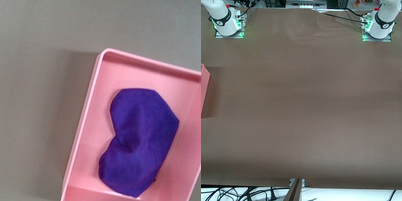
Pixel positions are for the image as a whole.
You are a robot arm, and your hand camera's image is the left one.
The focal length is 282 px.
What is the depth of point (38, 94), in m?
0.578
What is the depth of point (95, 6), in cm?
53.8
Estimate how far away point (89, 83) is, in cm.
56.6
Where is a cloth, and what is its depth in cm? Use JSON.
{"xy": [138, 141], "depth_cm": 57.0}
